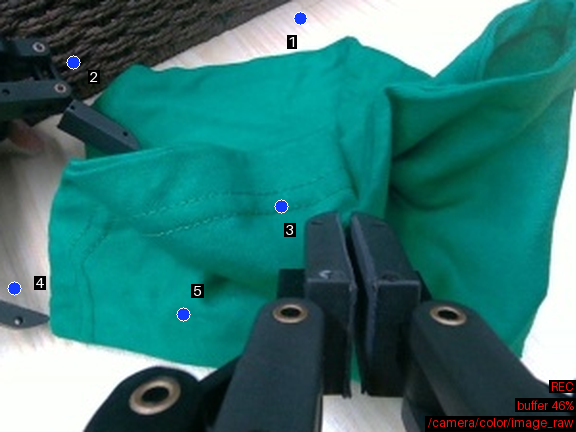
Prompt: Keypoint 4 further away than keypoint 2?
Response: no

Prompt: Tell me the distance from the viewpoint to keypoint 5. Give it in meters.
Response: 0.183m

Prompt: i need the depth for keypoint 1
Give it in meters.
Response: 0.294m

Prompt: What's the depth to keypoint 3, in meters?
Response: 0.190m

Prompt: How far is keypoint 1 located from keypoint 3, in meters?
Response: 0.172m

